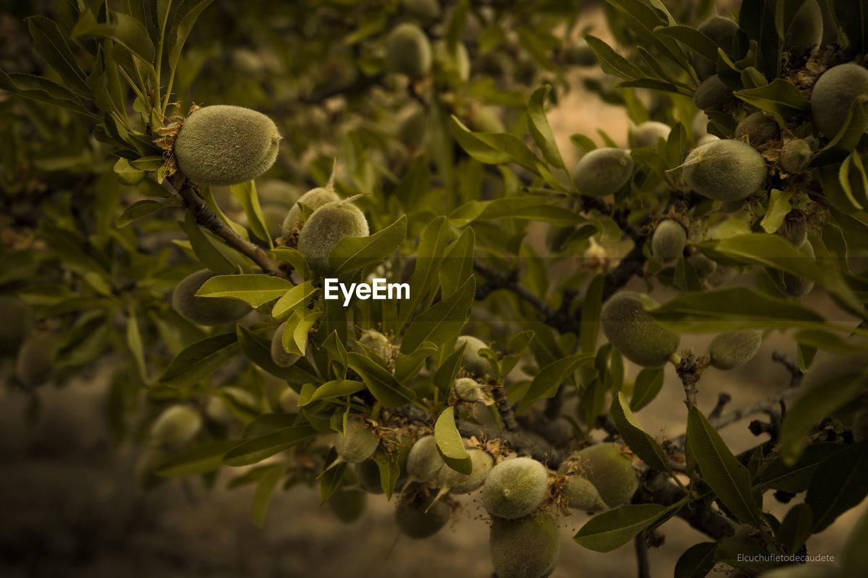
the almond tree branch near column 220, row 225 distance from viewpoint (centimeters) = 25.3
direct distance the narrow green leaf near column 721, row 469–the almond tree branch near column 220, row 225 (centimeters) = 18.0
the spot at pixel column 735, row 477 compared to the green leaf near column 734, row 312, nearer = green leaf near column 734, row 312
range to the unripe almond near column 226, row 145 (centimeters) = 23.5
